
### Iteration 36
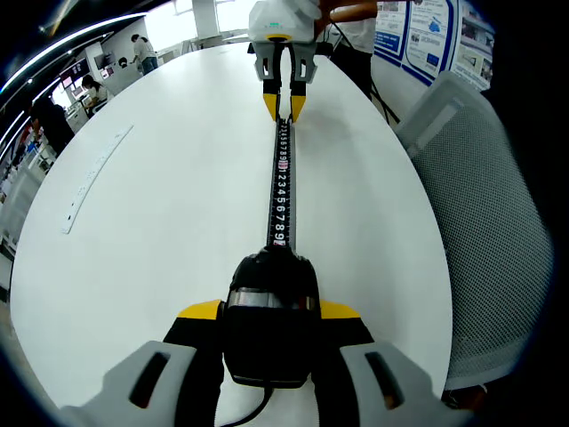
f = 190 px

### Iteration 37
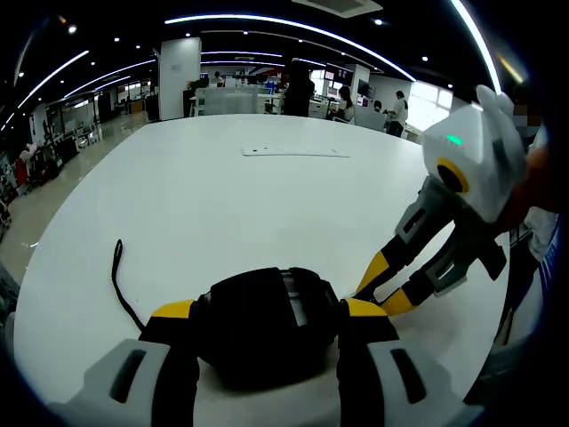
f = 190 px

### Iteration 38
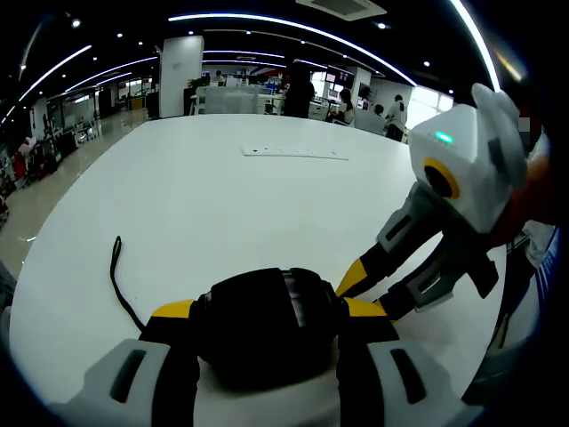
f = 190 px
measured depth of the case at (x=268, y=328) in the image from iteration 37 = 7.2 cm
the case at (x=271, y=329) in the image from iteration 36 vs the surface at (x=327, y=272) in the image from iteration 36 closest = the case at (x=271, y=329) in the image from iteration 36
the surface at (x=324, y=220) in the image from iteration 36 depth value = 18.5 cm
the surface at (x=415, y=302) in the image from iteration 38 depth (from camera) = 9.2 cm
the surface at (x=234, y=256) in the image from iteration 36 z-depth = 16.5 cm
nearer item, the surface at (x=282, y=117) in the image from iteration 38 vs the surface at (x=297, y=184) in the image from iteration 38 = the surface at (x=297, y=184) in the image from iteration 38
